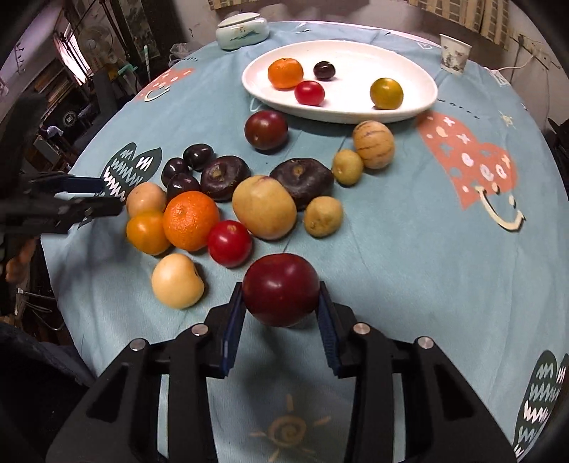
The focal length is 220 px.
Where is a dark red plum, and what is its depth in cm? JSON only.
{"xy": [281, 289], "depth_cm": 9.4}
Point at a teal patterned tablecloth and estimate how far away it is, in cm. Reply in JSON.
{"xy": [409, 228], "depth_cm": 14.7}
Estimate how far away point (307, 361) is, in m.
0.120
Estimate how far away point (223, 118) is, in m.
0.236
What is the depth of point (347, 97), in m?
0.215
